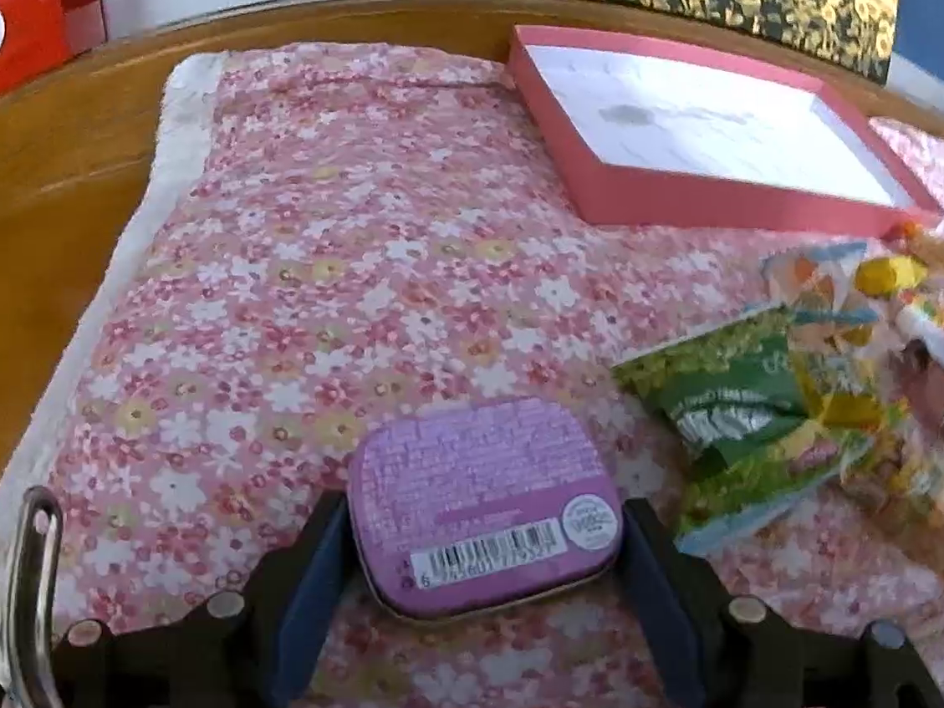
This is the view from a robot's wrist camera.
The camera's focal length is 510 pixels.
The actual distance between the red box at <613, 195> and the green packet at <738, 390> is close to 10.5 cm.
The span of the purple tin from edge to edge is 5.3 cm.
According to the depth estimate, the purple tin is 9.9 cm from the camera.
